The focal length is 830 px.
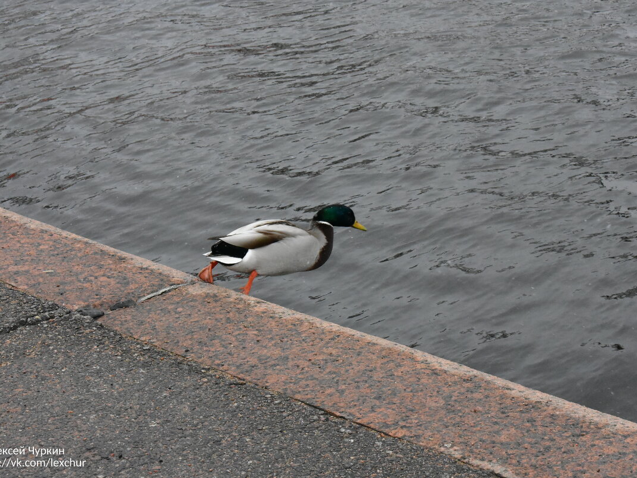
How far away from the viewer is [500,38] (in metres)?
10.6

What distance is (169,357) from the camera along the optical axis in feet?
11.0

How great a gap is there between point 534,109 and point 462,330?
4.14 meters

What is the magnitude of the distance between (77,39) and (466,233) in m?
8.21

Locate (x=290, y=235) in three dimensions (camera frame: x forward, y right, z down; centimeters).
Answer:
(505, -17, -2)

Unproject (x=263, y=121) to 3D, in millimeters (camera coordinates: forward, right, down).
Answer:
(8860, -585, -1259)

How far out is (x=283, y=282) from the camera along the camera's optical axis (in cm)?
589

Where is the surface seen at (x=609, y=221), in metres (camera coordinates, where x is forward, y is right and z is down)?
(6.33, 2.23, -0.14)

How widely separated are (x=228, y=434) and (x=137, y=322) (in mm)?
944

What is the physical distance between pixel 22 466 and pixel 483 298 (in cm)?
347

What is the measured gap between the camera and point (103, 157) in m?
8.24

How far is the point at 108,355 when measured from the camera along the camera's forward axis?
11.0 ft

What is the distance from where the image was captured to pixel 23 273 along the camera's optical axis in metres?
4.01

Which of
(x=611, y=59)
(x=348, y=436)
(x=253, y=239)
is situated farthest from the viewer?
(x=611, y=59)

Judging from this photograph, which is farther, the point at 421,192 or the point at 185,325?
the point at 421,192

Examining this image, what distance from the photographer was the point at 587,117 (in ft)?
27.0

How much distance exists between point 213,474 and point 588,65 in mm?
8199

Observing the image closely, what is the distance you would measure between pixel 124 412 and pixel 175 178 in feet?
16.0

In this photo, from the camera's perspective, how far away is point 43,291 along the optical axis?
3.84 m

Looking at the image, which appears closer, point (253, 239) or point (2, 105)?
point (253, 239)

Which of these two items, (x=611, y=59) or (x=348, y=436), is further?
(x=611, y=59)

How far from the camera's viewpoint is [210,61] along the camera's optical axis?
1096cm

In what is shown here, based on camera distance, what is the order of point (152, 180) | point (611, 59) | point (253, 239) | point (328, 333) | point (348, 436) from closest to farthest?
point (348, 436) < point (328, 333) < point (253, 239) < point (152, 180) < point (611, 59)
